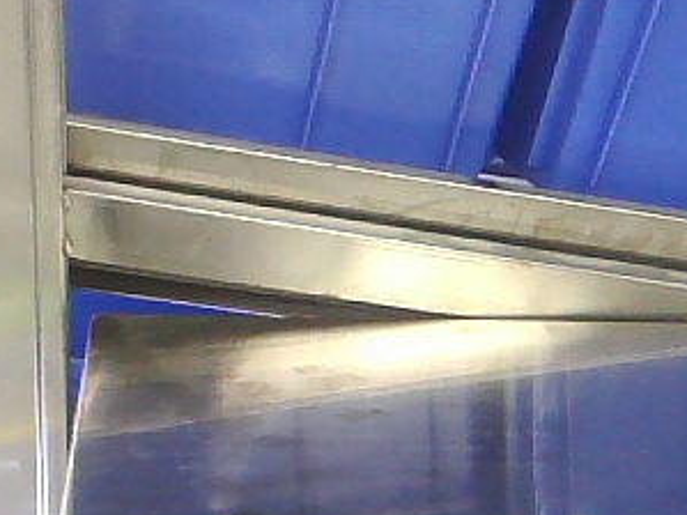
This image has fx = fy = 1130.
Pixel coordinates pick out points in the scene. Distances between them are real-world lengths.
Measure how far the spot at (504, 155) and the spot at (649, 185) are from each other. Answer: About 3.7 in.
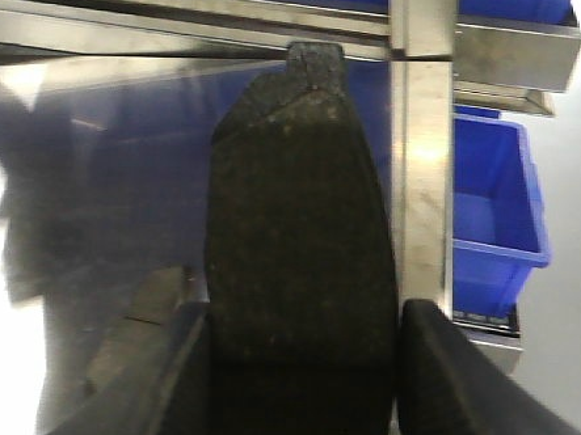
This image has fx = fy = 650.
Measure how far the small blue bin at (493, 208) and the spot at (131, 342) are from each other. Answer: About 37.5 in.
